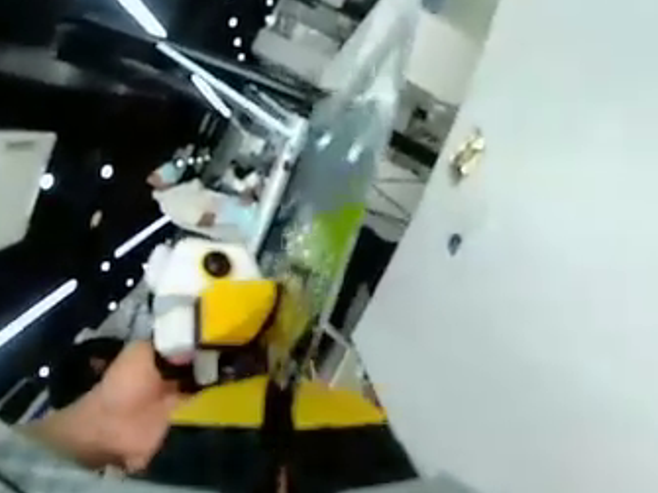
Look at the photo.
* **z offset the surface at (562, 195) from the surface at (222, 319):** 11.1 cm
* **the surface at (18, 162) depth estimate:** 210.1 cm
* **lens-to-surface at (16, 26) distance:** 177.2 cm
* **the surface at (468, 275) depth from viewpoint:** 36.5 cm
* **depth to the surface at (562, 293):** 24.3 cm
